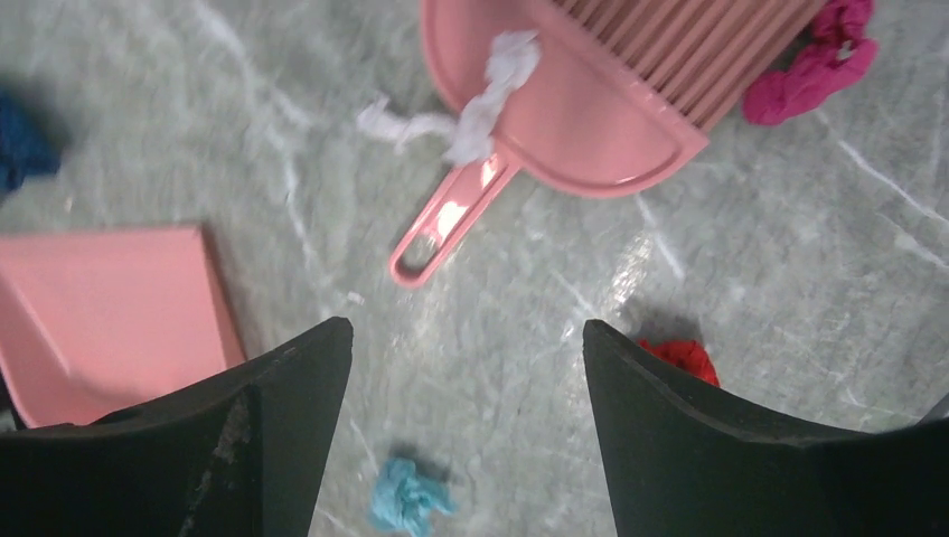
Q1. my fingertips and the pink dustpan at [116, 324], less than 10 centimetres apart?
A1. Nope

